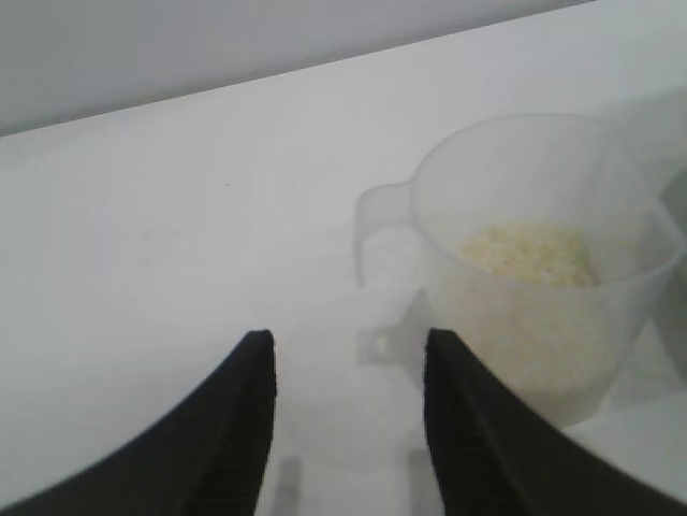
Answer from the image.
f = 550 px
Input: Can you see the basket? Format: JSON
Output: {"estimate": false}
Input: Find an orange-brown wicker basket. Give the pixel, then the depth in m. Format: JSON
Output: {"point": null, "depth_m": null}
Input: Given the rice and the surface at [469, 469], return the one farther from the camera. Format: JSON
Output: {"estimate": "rice"}
